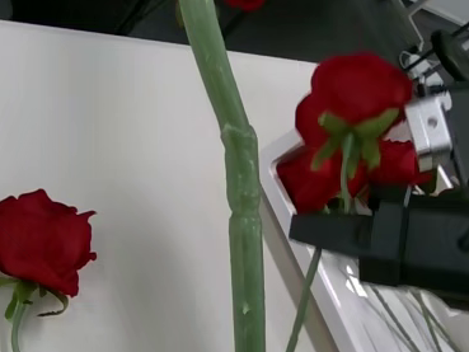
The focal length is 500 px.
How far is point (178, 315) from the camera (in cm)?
46.2
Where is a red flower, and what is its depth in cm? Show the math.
Pixel: (40, 238)
Edge pixels: (16, 277), (50, 199)
Size in pixels = sqrt((50 - 16)^2 + (277 - 199)^2) = 85 px
Physical size ≈ 6.0 cm
Distance = focal length * physical size / size in pixels = 500 * 6.0 / 85 = 35.3 cm
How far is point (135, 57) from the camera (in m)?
0.595
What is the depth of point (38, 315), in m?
0.382
